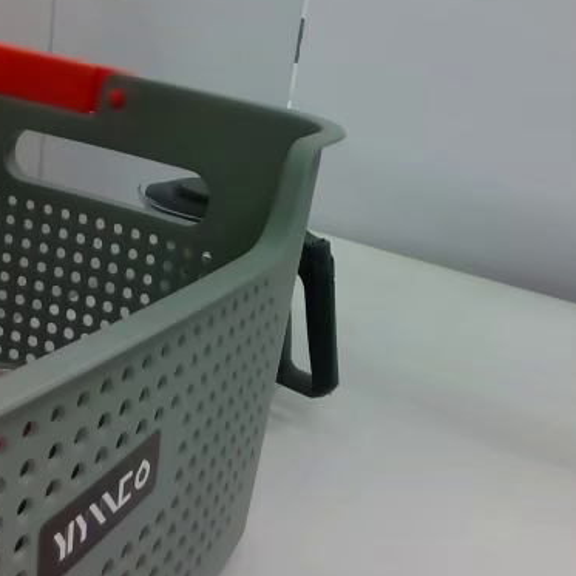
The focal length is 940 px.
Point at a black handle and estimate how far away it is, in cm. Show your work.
Pixel: (317, 383)
Opposite edges: (304, 394), (331, 258)
Apparent size = sqrt((331 - 304)**2 + (394 - 258)**2) = 139 px
True size ~ 8.2 cm
Depth = focal length * true size / apparent size = 940 * 8.2 / 139 = 55.5 cm
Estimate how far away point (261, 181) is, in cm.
41.5
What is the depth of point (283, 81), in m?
0.939
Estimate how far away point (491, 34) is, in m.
0.870
